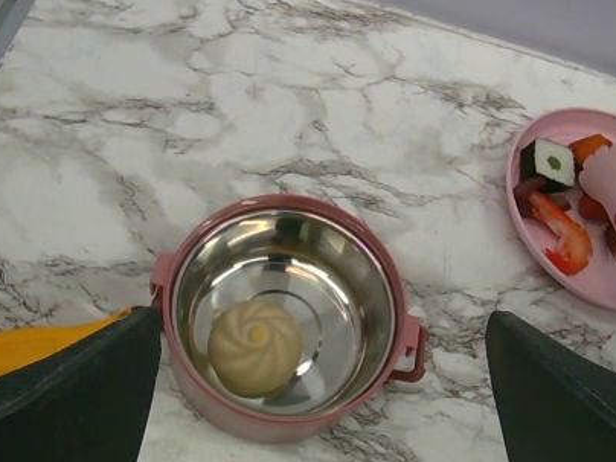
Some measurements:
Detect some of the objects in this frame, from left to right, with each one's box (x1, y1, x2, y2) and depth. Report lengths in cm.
- pink metal pot: [151, 194, 427, 442]; 41.4 cm
- beige bun: [207, 300, 303, 398]; 36.1 cm
- sushi roll: [520, 139, 576, 194]; 50.5 cm

